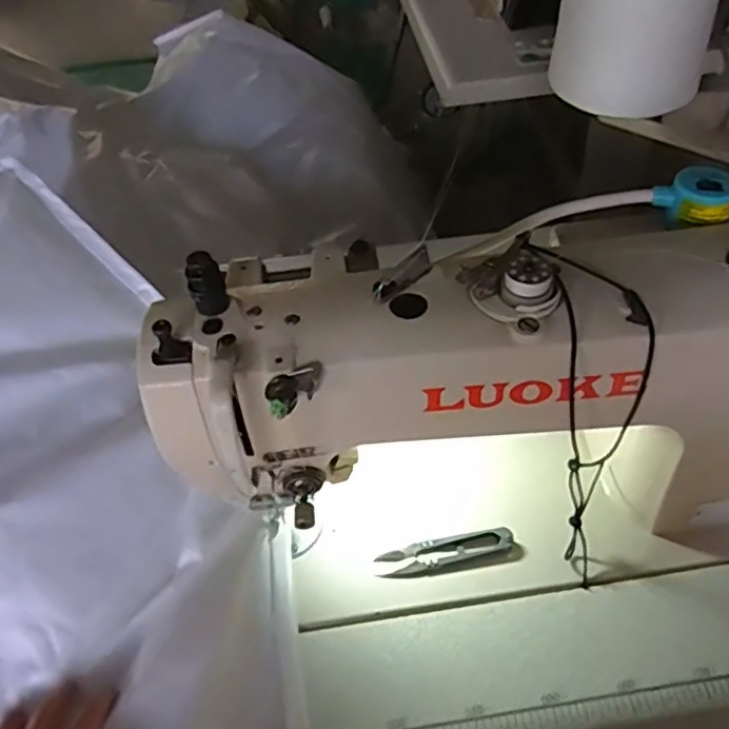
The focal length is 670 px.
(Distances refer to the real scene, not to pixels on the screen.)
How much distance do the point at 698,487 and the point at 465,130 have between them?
6.243 ft

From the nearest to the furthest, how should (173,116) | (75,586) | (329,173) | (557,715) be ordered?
(557,715), (75,586), (329,173), (173,116)

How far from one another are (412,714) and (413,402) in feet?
0.710

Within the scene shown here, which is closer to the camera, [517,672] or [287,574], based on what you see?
[517,672]

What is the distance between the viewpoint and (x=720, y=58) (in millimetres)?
1092

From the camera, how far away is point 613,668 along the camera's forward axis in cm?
44.8

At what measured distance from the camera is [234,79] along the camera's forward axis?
1.594 metres

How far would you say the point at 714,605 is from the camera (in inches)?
18.37

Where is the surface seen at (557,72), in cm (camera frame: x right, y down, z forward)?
(22.8, -34.4, 77.4)

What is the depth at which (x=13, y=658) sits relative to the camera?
1.554 feet

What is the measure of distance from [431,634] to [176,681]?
171mm

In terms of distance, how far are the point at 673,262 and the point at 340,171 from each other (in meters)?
1.126

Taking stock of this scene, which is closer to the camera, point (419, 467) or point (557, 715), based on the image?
point (557, 715)

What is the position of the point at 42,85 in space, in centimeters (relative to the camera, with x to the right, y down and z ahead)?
(-74.8, -65.1, 160.3)

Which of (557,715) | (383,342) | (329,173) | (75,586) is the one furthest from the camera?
(329,173)

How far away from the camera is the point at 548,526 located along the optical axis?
504 mm

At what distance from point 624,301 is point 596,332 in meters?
0.027

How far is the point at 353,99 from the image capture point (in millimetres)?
1542

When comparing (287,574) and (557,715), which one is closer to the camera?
(557,715)

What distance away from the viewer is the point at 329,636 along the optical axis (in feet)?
1.562

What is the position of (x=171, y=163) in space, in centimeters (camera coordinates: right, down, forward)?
(-38.5, -40.2, 136.3)

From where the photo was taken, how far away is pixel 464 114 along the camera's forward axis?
2.155 metres

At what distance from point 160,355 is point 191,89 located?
145.8 centimetres
